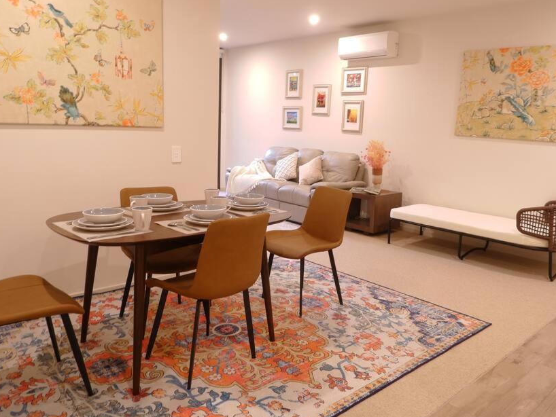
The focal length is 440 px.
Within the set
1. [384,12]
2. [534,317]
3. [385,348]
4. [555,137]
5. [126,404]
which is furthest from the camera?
[384,12]

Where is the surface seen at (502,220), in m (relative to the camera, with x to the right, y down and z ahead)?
(2.34, 0.12, 4.50)

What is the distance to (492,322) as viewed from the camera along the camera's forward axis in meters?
3.05

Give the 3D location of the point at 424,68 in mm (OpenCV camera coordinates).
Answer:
(1781, -1697, 5286)

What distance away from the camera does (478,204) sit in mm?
4938

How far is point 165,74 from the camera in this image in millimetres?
3392

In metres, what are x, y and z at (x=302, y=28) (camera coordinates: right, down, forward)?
(0.34, -2.51, 6.10)

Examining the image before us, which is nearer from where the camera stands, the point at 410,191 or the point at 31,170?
the point at 31,170

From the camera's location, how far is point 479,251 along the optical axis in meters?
4.82

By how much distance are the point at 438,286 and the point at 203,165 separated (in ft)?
7.41

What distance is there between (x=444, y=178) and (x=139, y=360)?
4.25 metres

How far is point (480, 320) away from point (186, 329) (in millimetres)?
2031

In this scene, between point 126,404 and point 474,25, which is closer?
point 126,404

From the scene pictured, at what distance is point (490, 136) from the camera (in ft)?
15.6

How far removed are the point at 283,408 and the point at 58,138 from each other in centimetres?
225

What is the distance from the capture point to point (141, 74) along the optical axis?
3.26 meters

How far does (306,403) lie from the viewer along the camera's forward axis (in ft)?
6.83

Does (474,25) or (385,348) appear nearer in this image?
(385,348)

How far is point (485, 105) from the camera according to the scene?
4.76 meters

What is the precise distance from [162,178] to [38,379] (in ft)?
5.65

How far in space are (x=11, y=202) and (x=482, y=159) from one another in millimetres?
4488

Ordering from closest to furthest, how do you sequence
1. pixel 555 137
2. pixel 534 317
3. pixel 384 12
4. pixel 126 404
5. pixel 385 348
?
pixel 126 404 → pixel 385 348 → pixel 534 317 → pixel 555 137 → pixel 384 12

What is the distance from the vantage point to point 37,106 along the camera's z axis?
2.85 metres
